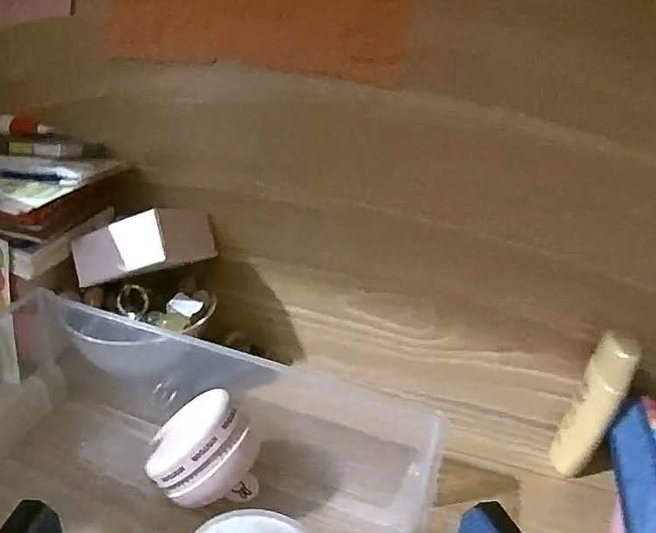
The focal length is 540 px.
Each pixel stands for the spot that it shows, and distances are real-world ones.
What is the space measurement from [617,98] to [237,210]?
0.863 feet

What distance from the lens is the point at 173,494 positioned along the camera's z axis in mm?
238

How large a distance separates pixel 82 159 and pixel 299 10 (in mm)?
176

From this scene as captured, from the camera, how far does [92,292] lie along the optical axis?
334 mm

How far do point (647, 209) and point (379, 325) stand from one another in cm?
20.2

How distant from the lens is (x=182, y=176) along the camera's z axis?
377mm

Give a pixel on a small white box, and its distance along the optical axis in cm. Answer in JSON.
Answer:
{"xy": [143, 243], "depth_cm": 31.9}

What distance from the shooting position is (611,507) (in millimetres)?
307

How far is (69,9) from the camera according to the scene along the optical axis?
0.341 metres

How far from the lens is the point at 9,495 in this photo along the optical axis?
0.812 feet

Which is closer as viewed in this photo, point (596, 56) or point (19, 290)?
point (596, 56)

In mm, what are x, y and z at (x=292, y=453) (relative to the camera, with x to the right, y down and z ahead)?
(-19, 106, 299)

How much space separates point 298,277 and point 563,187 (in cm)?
19.1

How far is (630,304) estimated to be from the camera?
328 millimetres

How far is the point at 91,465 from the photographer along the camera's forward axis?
0.281m

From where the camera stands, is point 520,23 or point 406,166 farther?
point 406,166

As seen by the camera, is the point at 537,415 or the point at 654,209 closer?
the point at 654,209

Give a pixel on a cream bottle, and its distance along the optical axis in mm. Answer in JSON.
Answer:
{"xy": [597, 402], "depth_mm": 304}

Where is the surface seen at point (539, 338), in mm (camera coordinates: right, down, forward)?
(146, 44, 355)
